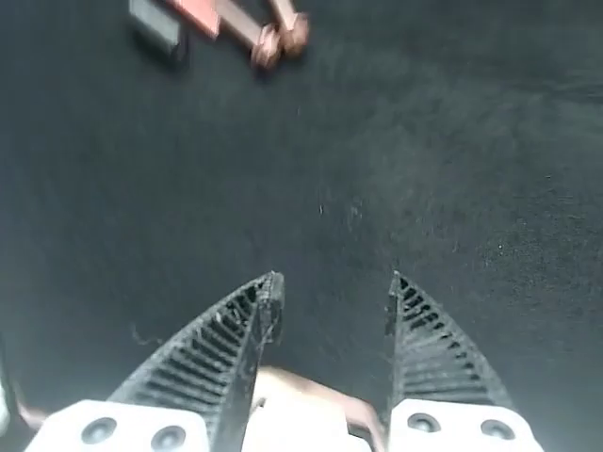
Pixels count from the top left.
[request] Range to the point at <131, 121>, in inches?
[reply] That's 11 in.
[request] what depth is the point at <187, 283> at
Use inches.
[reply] Looks like 10 in.
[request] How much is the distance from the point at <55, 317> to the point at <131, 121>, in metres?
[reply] Around 0.13 m.
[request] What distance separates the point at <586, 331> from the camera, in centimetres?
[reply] Maybe 25 cm.
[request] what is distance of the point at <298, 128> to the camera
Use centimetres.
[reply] The point at <298, 128> sits about 27 cm away.
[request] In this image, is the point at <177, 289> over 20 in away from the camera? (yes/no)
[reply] no
